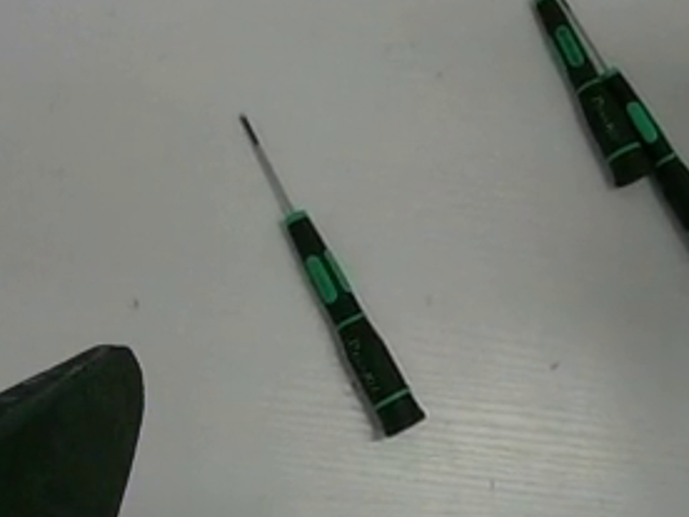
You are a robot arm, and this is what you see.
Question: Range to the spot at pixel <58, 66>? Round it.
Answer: About 16 inches

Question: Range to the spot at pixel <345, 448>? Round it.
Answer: About 15 inches

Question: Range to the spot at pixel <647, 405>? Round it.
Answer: About 16 inches

